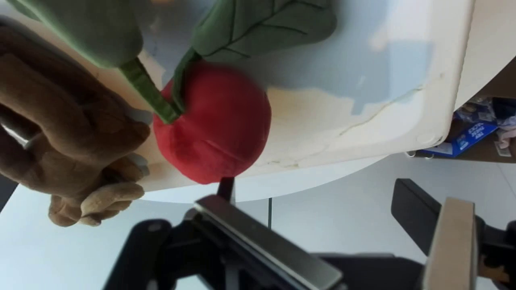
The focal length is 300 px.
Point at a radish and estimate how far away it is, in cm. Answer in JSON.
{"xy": [214, 124], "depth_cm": 16.6}
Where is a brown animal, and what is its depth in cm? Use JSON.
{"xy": [61, 133], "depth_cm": 18.8}
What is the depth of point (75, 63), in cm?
20.8
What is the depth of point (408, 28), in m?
0.17
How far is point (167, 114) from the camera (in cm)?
16.8
